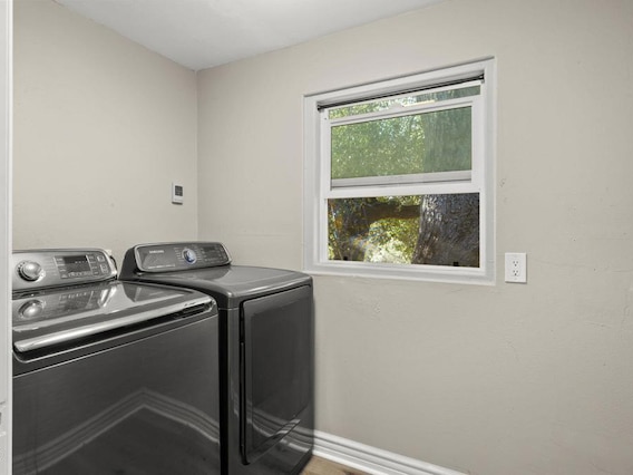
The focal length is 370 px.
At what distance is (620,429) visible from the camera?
4.78ft

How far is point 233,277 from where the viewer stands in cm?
178

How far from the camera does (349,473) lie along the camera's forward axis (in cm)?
192

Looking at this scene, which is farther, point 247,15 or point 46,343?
point 247,15

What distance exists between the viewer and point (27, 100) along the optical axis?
164cm

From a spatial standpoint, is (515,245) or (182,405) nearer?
(182,405)

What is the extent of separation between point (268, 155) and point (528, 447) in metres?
1.97

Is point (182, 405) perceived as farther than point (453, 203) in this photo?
No

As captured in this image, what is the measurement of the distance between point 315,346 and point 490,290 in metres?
0.97

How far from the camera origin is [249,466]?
1.52 metres

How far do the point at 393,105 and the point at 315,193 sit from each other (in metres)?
0.64

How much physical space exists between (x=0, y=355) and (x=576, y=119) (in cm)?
193

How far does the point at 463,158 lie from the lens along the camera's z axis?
73.1 inches

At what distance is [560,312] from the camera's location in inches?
61.3

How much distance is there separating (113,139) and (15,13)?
645 mm

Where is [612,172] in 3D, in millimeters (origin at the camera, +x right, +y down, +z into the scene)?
(1154, -255, 1464)

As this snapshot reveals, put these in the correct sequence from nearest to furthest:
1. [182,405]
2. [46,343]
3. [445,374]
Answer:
1. [46,343]
2. [182,405]
3. [445,374]

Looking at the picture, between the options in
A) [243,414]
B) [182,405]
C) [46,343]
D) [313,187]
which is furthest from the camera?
[313,187]

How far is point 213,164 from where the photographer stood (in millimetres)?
2456

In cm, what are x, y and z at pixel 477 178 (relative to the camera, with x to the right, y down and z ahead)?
(78, -28, 180)

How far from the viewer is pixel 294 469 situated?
1866mm

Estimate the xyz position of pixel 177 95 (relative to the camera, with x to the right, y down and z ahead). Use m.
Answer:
(-0.91, -0.93, 2.39)

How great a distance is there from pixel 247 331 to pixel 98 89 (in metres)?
1.53
